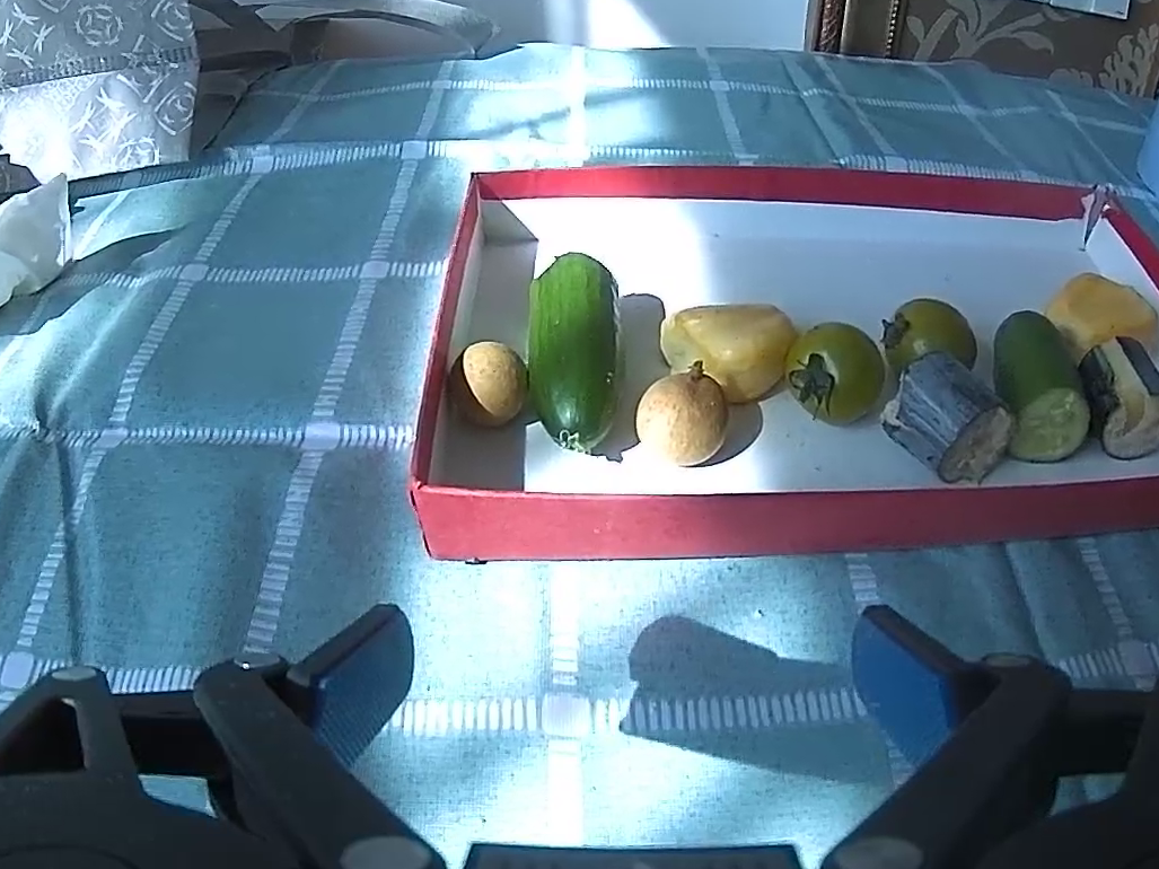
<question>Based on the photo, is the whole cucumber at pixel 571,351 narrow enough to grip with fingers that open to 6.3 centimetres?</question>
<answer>yep</answer>
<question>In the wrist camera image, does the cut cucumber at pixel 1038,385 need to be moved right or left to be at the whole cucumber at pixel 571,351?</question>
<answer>left</answer>
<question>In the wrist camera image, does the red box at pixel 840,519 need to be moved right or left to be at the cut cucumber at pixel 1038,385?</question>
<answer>right</answer>
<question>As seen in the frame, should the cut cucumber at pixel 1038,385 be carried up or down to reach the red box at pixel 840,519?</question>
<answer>down</answer>
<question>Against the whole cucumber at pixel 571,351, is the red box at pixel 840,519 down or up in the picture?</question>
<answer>down</answer>
